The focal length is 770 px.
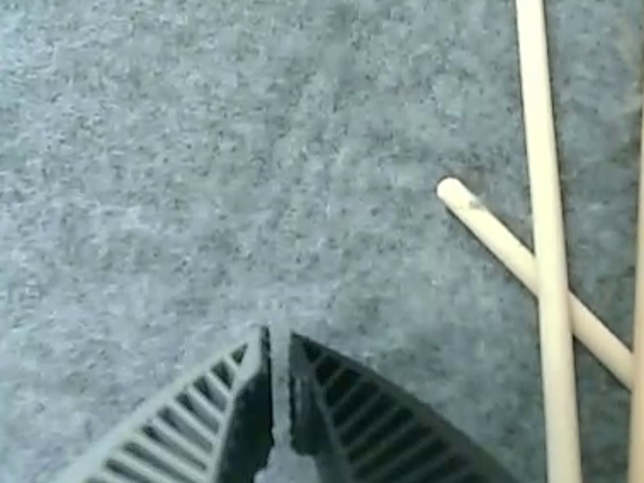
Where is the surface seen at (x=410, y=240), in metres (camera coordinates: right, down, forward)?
(0.018, 0.000, 0.154)

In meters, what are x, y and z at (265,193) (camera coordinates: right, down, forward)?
(-0.011, -0.010, 0.156)

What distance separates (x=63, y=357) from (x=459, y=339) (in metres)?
0.076

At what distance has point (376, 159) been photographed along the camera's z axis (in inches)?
6.21

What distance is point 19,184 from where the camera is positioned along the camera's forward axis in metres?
0.157

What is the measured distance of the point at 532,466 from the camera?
14.3 centimetres

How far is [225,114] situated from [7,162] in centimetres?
4.5

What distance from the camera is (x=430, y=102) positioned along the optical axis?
0.161 meters

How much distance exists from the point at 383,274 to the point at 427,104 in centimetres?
3.8

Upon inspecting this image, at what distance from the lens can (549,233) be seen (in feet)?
0.490

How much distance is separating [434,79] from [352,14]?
23 mm

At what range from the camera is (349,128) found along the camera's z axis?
159mm

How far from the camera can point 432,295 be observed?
15.1 cm

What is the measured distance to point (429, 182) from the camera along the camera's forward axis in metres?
0.157

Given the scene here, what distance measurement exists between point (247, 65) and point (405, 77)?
1.33 inches

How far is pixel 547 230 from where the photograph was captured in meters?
0.150

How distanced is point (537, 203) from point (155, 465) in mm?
91

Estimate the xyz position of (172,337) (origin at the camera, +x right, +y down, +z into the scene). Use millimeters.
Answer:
(-29, 19, 149)
